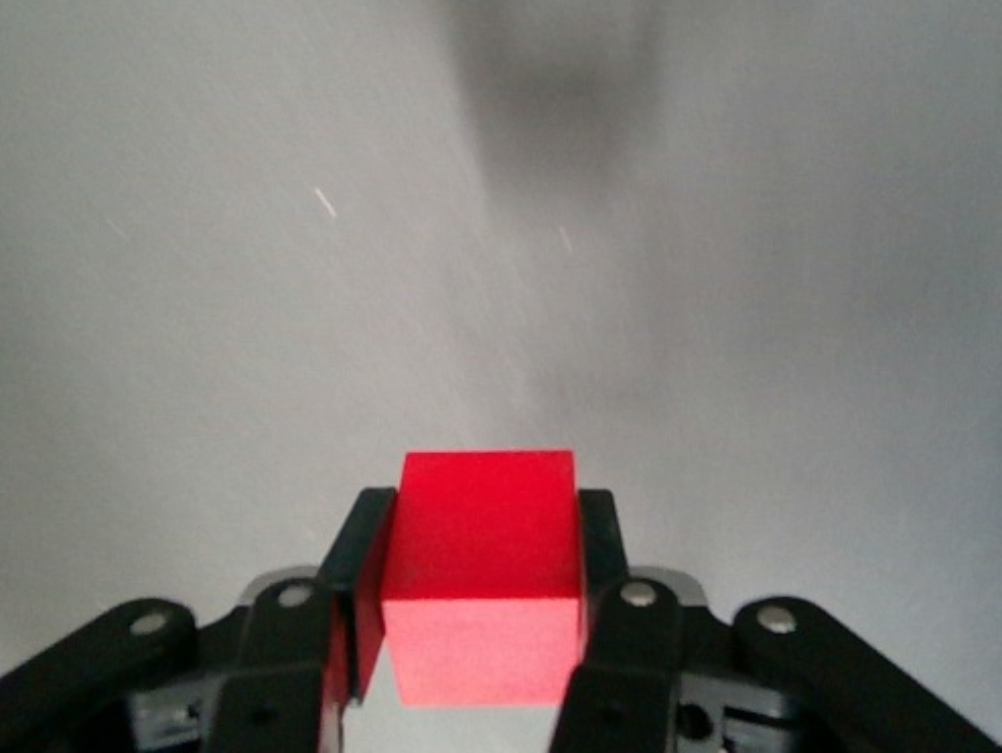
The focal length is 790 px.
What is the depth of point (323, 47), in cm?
20.2
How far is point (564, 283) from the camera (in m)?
0.240
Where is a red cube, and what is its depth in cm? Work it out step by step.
Location: (481, 591)
Edge pixels: (482, 453), (482, 705)
Size in the image = 705 - 453 = 252 px
Actual size ≈ 4.4 cm
Depth = focal length × actual size / size in the image = 790 × 4.4 / 252 = 13.8 cm
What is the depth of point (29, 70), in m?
0.205
